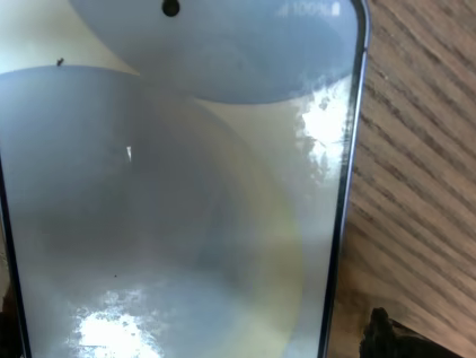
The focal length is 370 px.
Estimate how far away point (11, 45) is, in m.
0.07
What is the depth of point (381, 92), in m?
0.09
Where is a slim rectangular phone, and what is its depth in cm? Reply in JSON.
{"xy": [173, 106], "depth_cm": 7.9}
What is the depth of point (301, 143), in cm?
8.4
